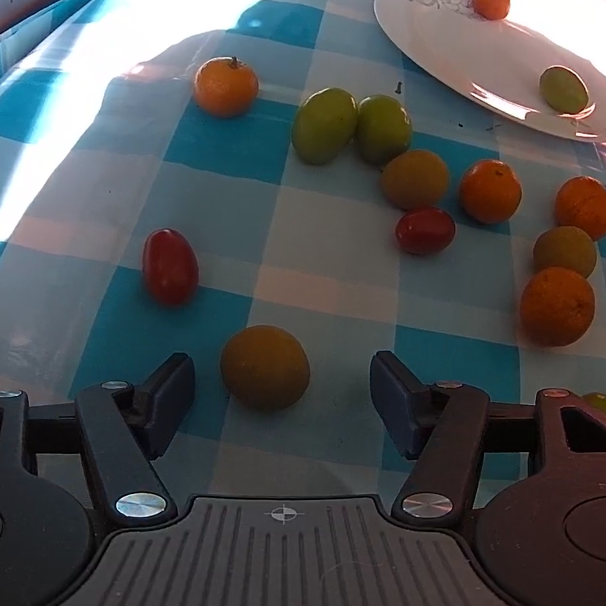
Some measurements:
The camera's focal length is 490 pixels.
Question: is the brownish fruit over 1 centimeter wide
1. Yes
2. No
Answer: 1.

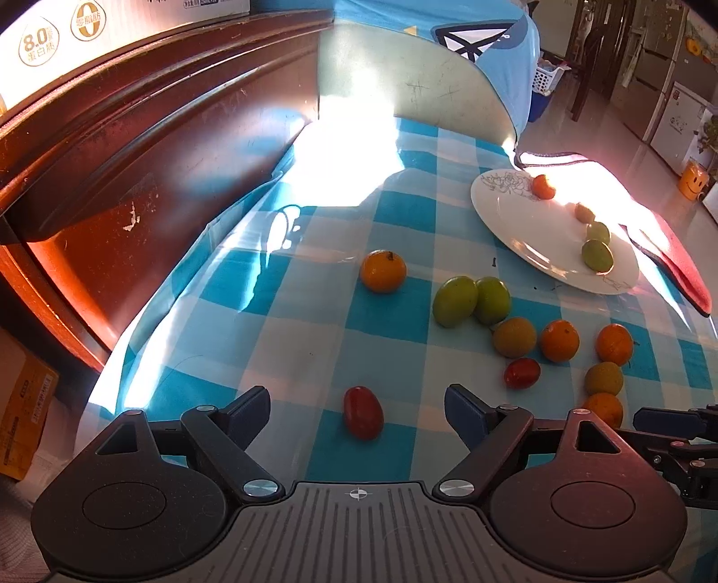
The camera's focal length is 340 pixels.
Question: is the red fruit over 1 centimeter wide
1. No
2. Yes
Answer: 2.

